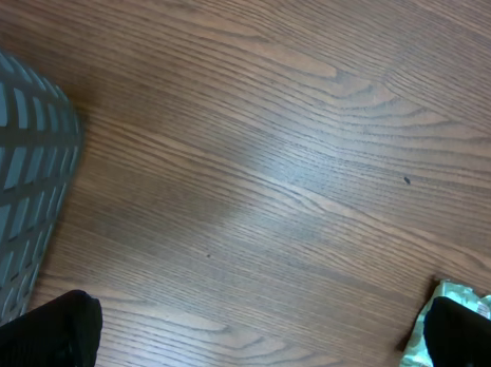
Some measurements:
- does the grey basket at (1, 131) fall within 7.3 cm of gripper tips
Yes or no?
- no
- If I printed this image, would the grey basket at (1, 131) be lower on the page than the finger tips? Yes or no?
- no
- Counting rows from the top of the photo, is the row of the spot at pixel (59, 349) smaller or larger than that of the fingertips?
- larger
